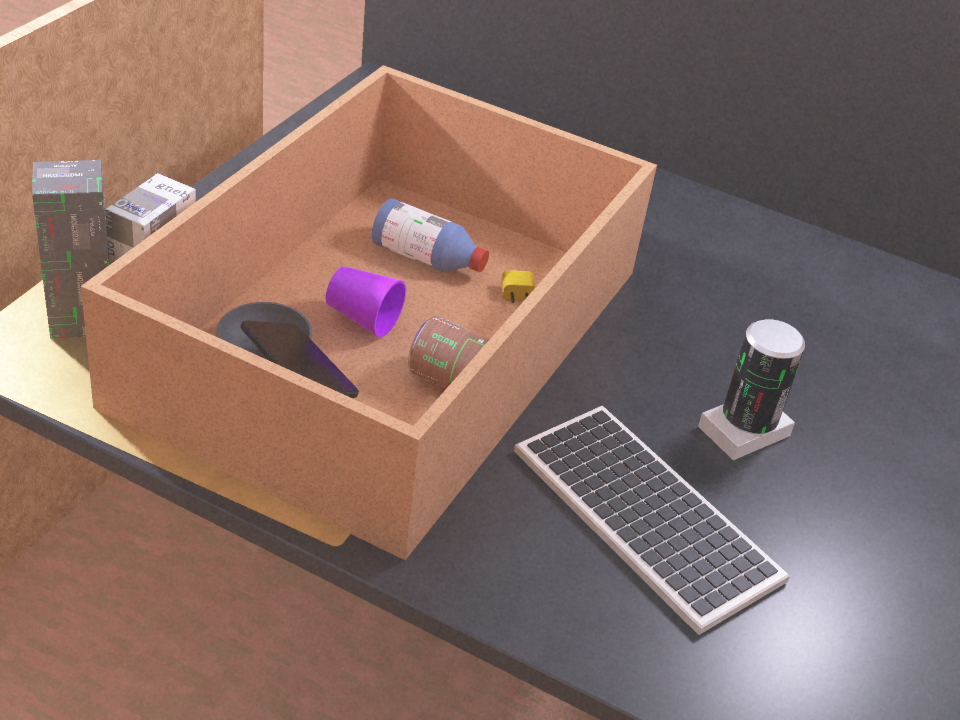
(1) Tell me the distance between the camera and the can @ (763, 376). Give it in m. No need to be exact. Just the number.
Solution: 1.5
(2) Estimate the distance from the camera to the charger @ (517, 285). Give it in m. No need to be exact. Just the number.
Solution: 1.7
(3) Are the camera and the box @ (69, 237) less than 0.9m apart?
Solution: no
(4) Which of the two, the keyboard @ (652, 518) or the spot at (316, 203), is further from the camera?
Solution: spot at (316, 203)
